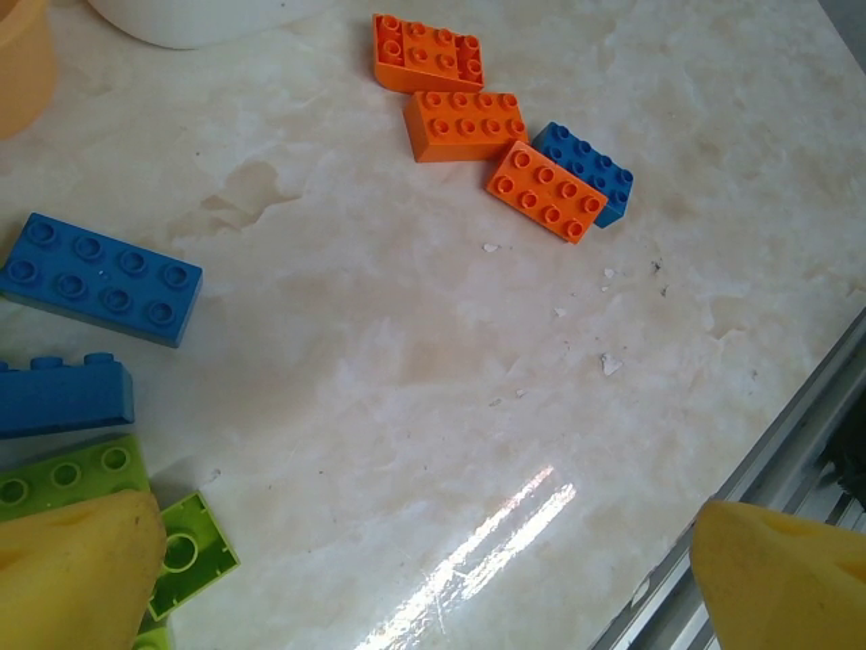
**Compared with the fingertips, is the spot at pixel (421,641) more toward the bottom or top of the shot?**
Bottom.

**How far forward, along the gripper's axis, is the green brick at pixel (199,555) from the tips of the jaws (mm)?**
Approx. 67mm.

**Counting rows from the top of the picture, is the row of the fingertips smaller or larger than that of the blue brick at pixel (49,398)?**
Larger.

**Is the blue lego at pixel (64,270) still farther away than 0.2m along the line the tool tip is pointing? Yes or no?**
No.

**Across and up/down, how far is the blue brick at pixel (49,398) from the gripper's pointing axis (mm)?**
Left: 126mm, then down: 26mm.

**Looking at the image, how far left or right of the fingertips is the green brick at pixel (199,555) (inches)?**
Left: 3.3in.

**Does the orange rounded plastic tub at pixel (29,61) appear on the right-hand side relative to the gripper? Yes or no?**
No.

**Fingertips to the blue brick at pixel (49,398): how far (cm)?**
Approx. 15.1cm.

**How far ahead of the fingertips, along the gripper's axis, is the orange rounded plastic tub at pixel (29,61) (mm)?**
Approx. 139mm.

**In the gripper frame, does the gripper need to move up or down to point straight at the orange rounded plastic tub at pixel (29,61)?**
Up.

